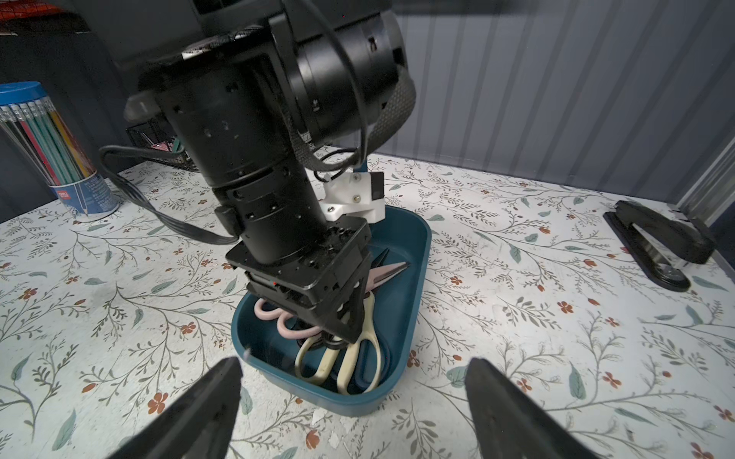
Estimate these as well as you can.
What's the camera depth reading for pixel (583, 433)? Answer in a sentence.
In this image, the depth of pixel (583, 433) is roughly 8.9 inches.

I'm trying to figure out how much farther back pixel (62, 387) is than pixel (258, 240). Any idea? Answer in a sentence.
The depth of pixel (62, 387) exceeds that of pixel (258, 240) by 4.3 inches.

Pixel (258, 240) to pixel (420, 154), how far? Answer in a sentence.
In the real scene, pixel (258, 240) and pixel (420, 154) are separated by 22.5 inches, point to point.

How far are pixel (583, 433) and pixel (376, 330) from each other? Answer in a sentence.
The distance from pixel (583, 433) to pixel (376, 330) is 7.8 inches.

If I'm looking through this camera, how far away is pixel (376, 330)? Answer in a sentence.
The estimated depth of pixel (376, 330) from the camera is 11.7 inches.

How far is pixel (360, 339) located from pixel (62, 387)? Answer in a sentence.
The 3D distance between pixel (360, 339) and pixel (62, 387) comes to 12.1 inches.

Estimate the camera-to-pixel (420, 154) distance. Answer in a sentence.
Pixel (420, 154) is at a depth of 25.6 inches.

